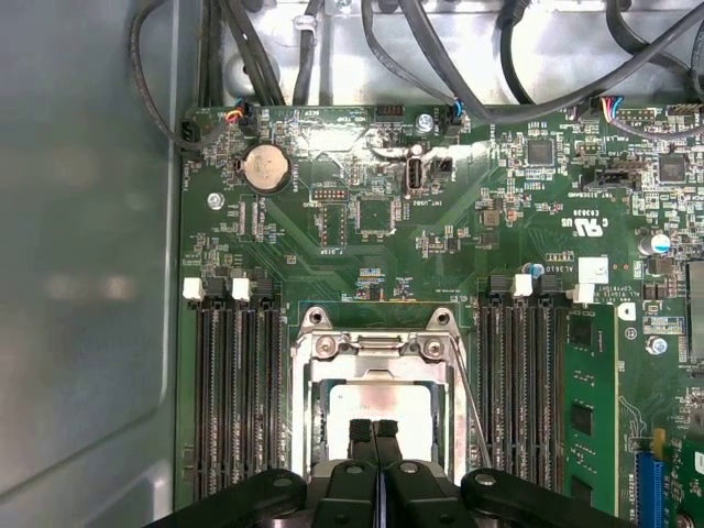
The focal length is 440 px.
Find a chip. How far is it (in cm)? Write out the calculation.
Location: (673, 164)
Endpoints: (672, 154), (672, 183)
Apparent size = 183 - 154 = 29 px
Actual size ≈ 1.3 cm
Depth = focal length × actual size / apparent size = 440 × 1.3 / 29 = 19.7 cm
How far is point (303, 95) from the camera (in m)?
0.211
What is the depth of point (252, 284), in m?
0.182
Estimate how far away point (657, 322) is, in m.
0.188
